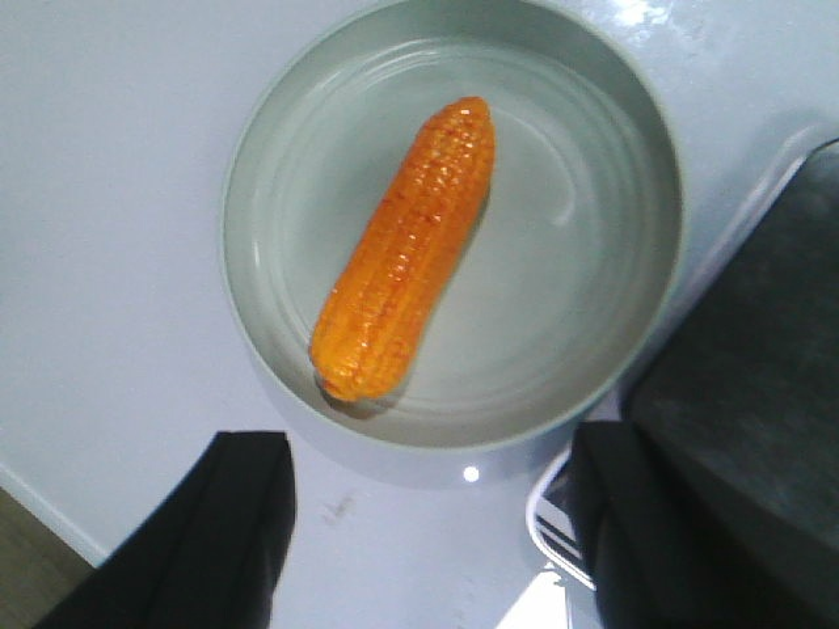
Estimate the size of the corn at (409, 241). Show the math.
Real size ≈ 13.3 cm
Opposite edges: (337, 399), (475, 98)
Apparent size = √((475 - 337)² + (399 - 98)²) = 331 px
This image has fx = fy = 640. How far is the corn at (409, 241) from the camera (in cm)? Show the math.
Distance = focal length · real size / apparent size = 640 · 13.3 / 331 = 25.7 cm
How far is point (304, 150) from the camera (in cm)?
29.7
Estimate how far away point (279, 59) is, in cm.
31.4
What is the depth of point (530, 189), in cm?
28.3
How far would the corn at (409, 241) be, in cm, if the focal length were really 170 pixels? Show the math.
Distance = focal length · real size / apparent size = 170 · 13.3 / 331 = 6.8 cm
